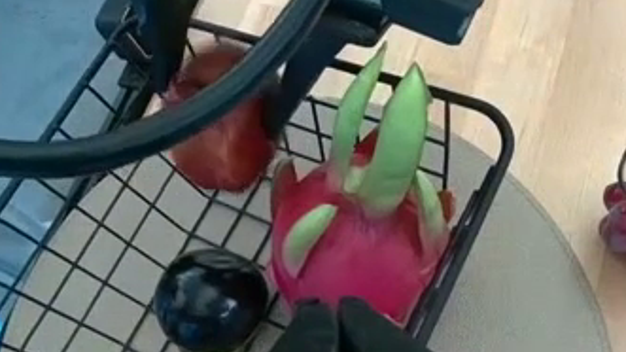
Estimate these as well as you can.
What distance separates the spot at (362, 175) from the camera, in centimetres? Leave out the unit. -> 25.1
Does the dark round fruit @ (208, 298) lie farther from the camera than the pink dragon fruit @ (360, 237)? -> Yes.
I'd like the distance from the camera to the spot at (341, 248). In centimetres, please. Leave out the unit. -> 27.8
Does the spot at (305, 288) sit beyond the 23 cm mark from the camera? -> Yes.
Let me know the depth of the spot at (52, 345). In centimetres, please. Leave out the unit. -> 38.7
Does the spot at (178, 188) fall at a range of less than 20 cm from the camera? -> No.
